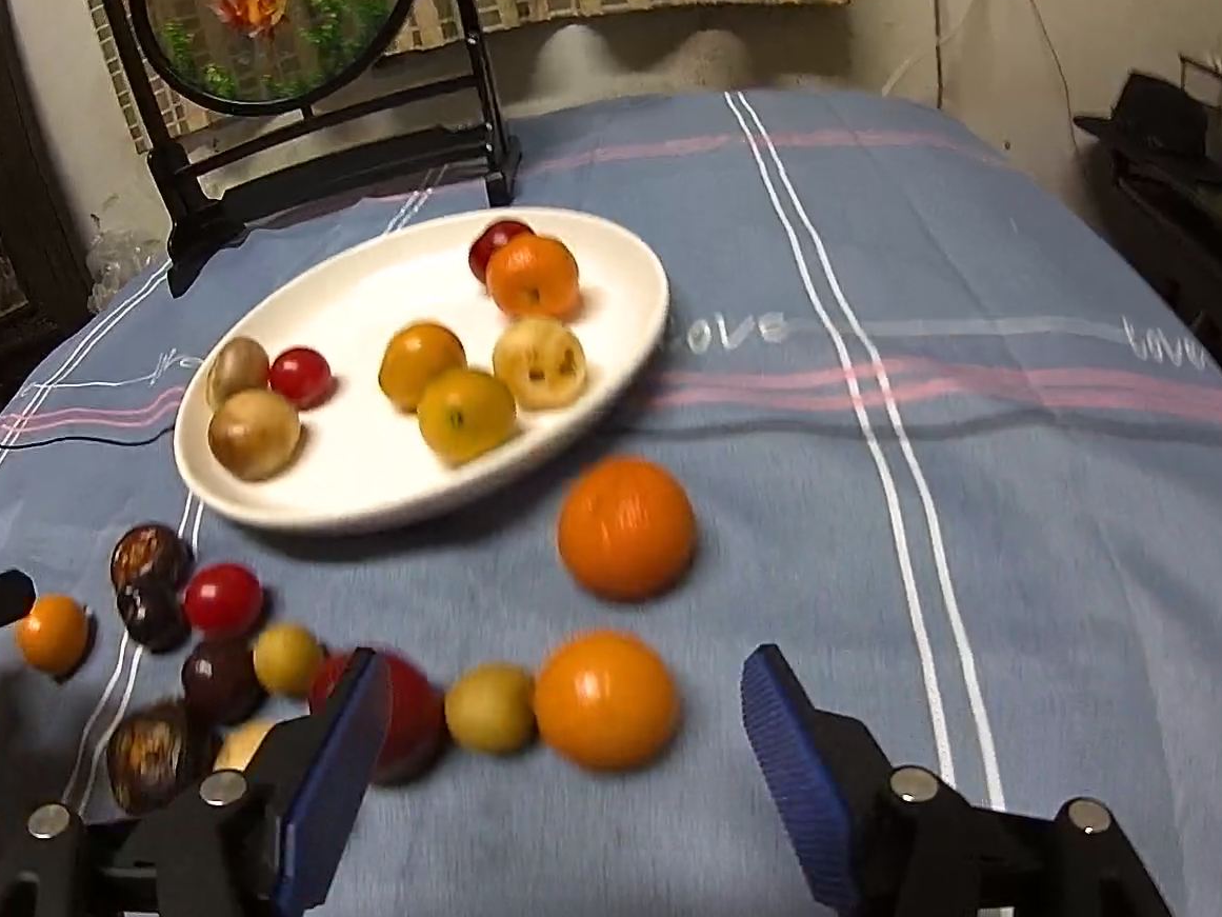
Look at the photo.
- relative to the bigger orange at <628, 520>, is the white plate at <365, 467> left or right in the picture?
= left
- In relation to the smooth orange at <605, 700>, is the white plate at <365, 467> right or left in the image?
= left
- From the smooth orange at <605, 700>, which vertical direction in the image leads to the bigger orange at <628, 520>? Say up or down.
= up
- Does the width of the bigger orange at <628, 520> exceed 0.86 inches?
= Yes
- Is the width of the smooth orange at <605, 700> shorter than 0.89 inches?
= No
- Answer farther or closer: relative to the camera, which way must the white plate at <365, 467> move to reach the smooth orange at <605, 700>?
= closer
